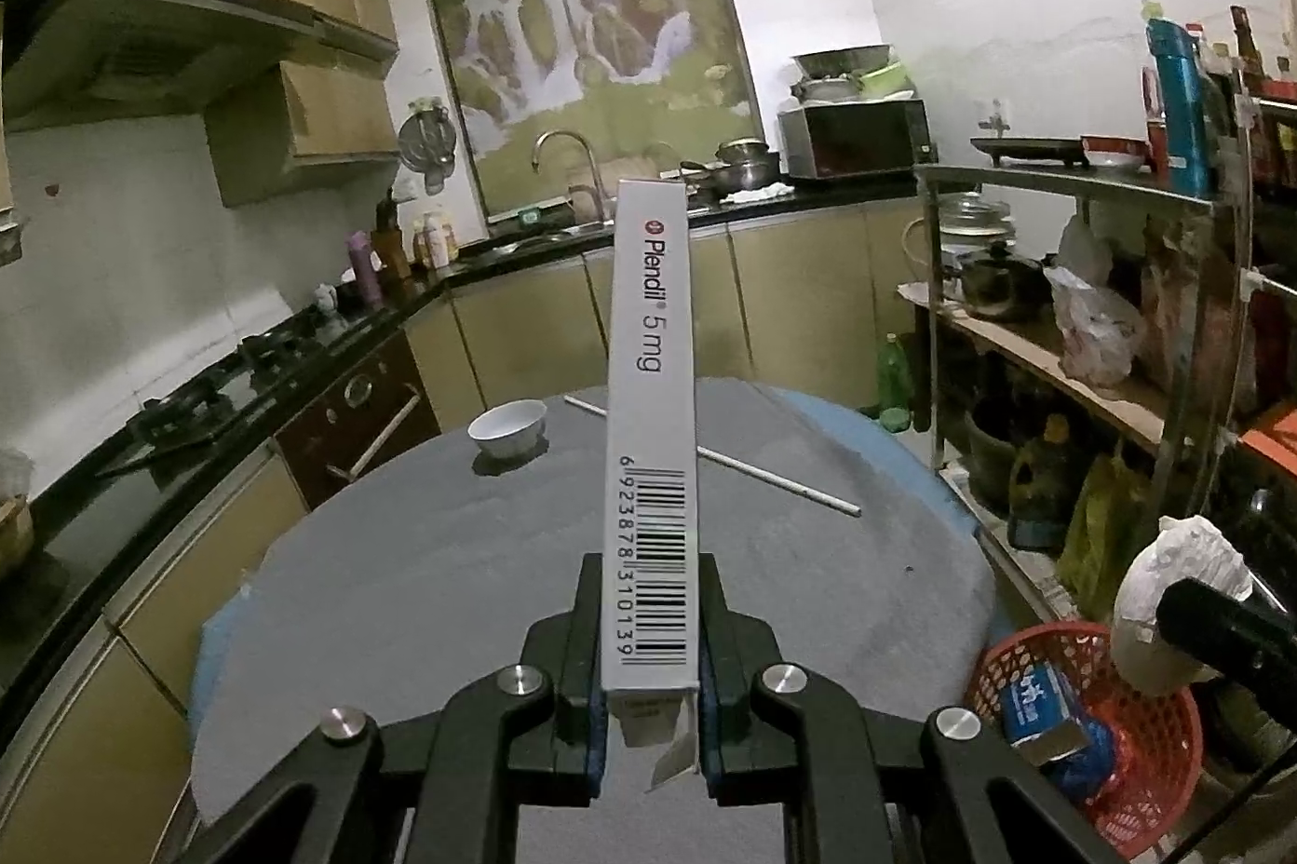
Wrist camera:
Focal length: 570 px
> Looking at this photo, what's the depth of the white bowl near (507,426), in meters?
The white bowl near (507,426) sits about 0.832 meters away.
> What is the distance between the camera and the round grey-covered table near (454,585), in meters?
The round grey-covered table near (454,585) sits about 0.579 meters away.
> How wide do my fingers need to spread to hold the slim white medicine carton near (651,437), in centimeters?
Just about 1.5 centimeters.
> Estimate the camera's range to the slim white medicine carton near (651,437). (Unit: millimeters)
Roughly 94 millimeters from the viewpoint.
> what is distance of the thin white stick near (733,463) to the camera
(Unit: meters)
Depth: 0.672 meters.
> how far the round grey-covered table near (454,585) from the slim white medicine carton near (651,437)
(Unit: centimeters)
I'd say 55.3 centimeters.
